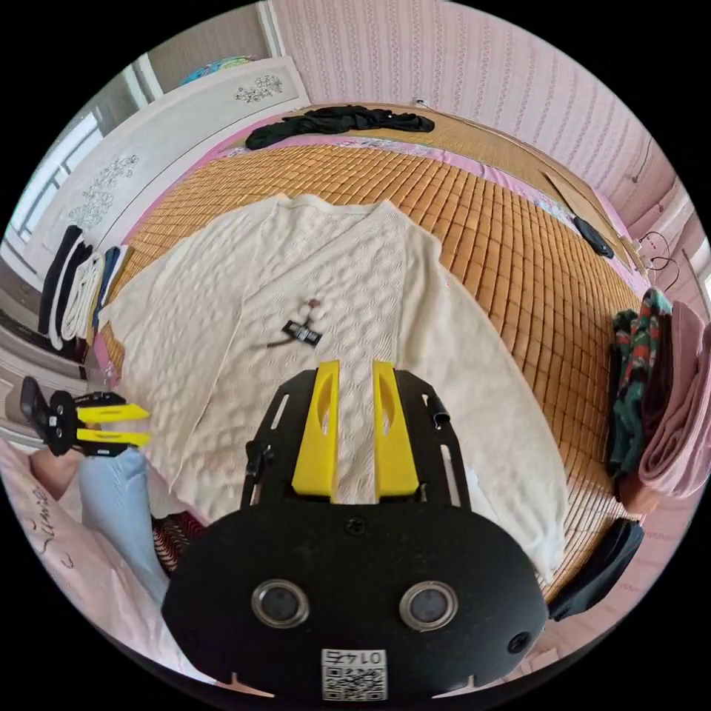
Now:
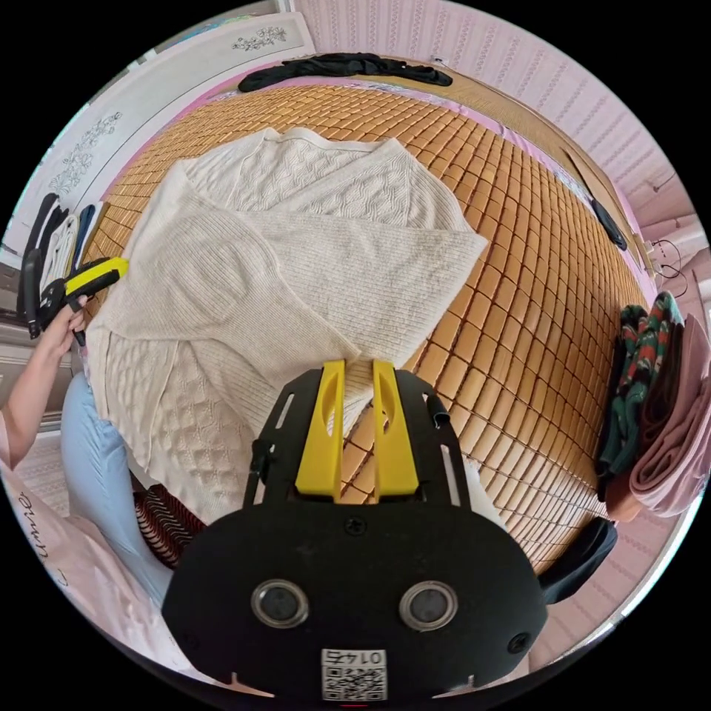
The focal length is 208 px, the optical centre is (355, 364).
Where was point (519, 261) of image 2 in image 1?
[504, 298]
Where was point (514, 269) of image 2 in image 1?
[500, 306]
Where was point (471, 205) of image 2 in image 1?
[458, 255]
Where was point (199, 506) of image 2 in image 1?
hidden
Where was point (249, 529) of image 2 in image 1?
on the gripper
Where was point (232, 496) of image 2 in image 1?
hidden
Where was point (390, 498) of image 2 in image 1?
on the gripper
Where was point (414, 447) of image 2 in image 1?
on the gripper
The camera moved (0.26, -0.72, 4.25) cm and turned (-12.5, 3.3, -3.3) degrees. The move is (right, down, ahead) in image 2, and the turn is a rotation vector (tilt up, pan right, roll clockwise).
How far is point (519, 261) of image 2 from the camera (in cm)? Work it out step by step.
Match in image 1: (504, 298)
Lens distortion: too large to triangulate
Depth ≈ 20.3 cm
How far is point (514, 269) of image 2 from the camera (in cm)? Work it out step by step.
Match in image 1: (500, 306)
Lens distortion: too large to triangulate
Depth ≈ 20.1 cm
